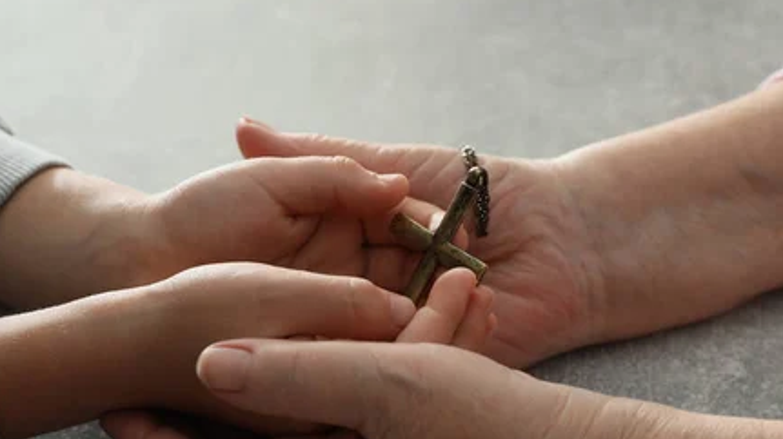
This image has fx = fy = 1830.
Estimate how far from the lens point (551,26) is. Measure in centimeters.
83.7 cm
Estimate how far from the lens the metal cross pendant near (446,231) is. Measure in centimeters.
61.6 cm
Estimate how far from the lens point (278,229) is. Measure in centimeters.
62.5 cm
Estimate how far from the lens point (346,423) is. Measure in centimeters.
57.5 cm
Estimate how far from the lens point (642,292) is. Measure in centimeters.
66.6 cm
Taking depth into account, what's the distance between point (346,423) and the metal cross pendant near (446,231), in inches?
3.2 in
